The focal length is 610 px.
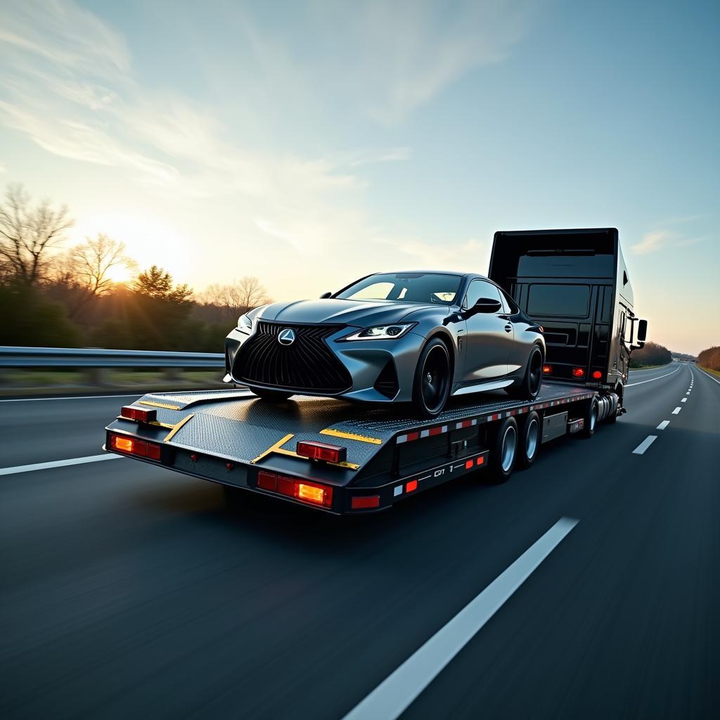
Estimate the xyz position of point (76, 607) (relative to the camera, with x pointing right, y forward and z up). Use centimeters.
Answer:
(-142, 303, -124)

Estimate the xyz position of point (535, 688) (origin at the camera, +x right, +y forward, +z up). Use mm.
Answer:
(767, 2652, -1433)

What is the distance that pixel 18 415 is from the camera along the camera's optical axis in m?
8.09

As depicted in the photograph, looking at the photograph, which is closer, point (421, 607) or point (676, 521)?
point (421, 607)

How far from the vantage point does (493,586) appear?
147 inches

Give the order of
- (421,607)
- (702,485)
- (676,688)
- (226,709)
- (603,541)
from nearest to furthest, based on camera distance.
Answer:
1. (226,709)
2. (676,688)
3. (421,607)
4. (603,541)
5. (702,485)

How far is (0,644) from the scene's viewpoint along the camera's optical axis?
2.64 meters

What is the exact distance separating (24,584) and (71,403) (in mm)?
6952

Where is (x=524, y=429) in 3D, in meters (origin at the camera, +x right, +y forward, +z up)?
(1.91, 7.04, -0.81)

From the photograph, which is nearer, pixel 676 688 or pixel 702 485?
pixel 676 688

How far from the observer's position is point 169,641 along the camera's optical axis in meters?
2.79

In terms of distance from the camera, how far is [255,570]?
3.66m

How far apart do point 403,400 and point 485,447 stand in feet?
5.56

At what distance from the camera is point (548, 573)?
13.3ft

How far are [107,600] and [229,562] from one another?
789mm

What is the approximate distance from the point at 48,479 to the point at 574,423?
7.48 m

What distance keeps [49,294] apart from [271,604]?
14.5 metres

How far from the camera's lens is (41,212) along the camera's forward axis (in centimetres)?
2300

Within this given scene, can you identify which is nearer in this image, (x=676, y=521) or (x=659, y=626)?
(x=659, y=626)

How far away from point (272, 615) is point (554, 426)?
6.02 metres

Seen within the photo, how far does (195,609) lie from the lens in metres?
3.13

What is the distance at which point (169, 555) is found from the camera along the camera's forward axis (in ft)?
12.4

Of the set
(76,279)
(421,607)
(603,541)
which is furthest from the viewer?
(76,279)
